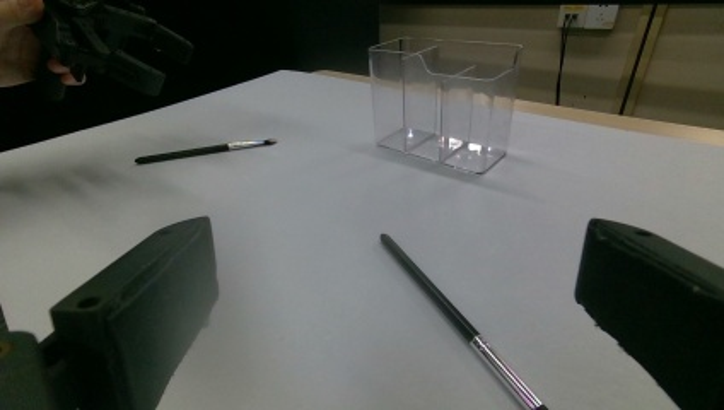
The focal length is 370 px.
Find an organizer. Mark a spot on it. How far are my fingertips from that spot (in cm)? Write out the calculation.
Where the fingertips would meet: pixel (390, 225), depth: about 11.2 cm
Organizer: pixel (443, 81), depth: about 31.1 cm
Forward = object depth - fingertip depth = 31.1 - 11.2 = 19.9 cm
Right of the fingertips: about 6.0 cm
Down from the fingertips: about -11.0 cm
Distance = sqrt(forward^2 + right^2 + down^2) = sqrt(19.9^2 + 6.0^2 + (-11.0)^2) = 23.5 cm
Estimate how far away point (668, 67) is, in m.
1.164
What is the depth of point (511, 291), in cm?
21.7
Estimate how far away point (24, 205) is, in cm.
35.3
